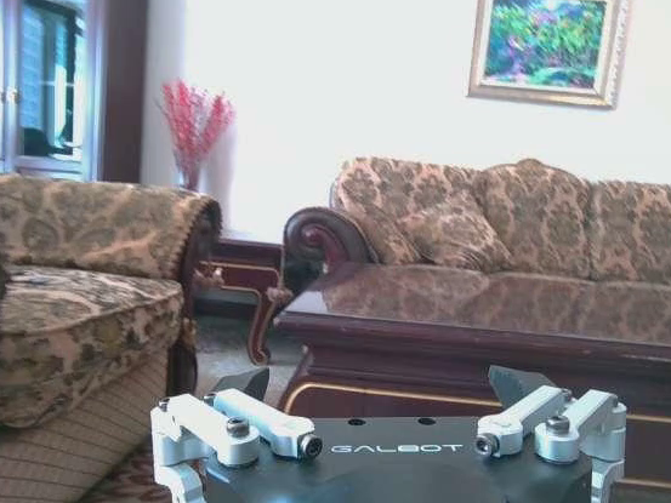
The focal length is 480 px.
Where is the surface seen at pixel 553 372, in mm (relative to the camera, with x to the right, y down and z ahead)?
(278, 155, 590)

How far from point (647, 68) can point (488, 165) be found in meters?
0.966

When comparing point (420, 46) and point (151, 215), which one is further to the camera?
point (420, 46)

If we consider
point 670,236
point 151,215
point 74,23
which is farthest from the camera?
point 74,23

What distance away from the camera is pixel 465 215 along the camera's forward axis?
7.099 feet

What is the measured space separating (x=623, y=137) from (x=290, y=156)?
179.4 cm

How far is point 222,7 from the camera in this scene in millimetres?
2628

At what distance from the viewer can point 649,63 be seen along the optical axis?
246.0 cm

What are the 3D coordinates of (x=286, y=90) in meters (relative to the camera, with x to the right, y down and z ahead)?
(-0.261, -0.874, 2.629)

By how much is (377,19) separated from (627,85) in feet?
4.501

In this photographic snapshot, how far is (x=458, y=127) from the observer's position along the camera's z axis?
2568 millimetres

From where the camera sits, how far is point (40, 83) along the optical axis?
2.393 meters

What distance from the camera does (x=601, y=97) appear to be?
248.1cm

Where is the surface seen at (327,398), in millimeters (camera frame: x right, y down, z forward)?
(-11, 197, 634)

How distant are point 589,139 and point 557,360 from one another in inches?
91.92

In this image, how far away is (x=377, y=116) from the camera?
8.526 feet

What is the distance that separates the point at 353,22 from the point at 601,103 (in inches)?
54.50

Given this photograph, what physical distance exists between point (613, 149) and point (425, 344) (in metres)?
2.451

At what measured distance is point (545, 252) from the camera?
7.306 feet

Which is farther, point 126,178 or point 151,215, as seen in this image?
point 126,178

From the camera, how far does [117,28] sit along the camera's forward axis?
2.367 meters

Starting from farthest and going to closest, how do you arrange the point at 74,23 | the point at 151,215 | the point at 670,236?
the point at 74,23 > the point at 670,236 > the point at 151,215

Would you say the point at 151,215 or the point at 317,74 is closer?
the point at 151,215
